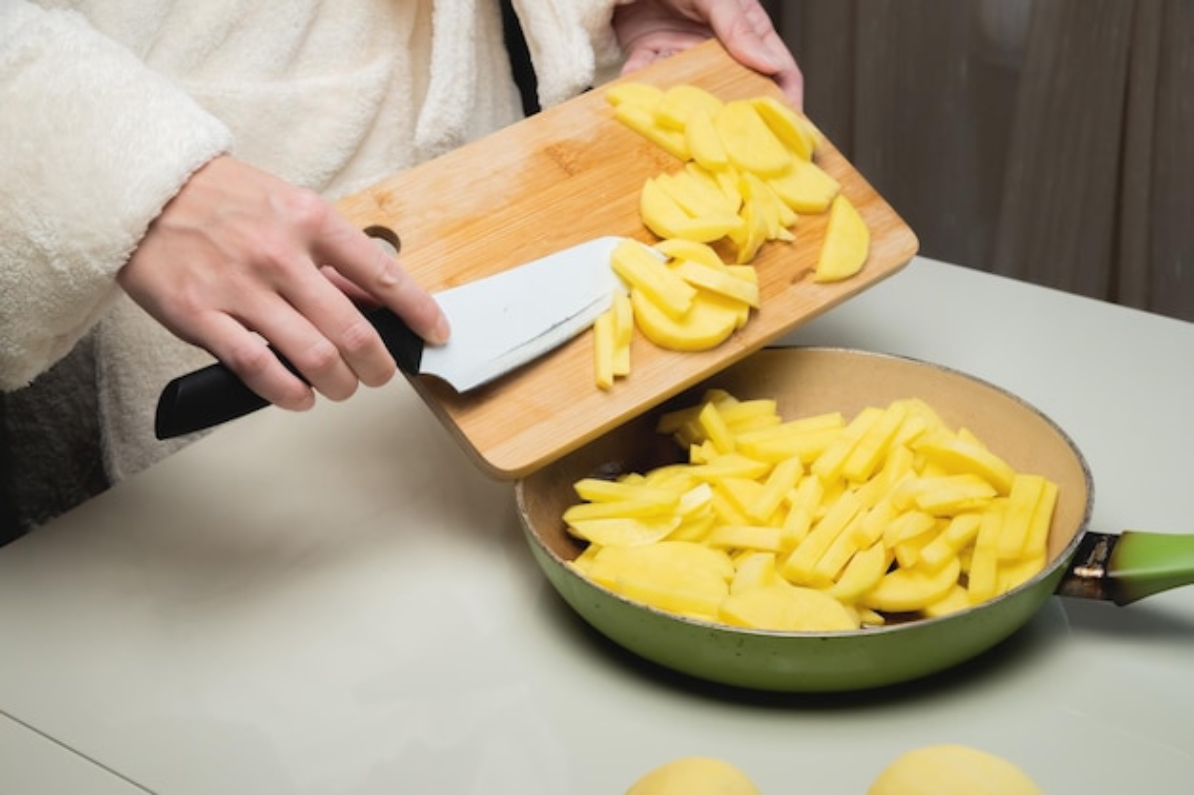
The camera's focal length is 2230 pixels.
the knife range from camera: 1.21 metres
estimated 3D distance, the black knife handle near [241, 401] to the knife near [472, 347]: 0.13 metres
the black knife handle near [241, 401] distance from lens: 1.16 metres
camera-to-spot at pixel [140, 124] distance: 1.17 metres
distance between the spot at pixel [140, 124] and the spot at pixel [689, 174]: 0.33 metres
camera depth of the spot at pixel [689, 174]: 1.33 metres
the spot at pixel [384, 500] distance from viewpoint: 1.30 metres
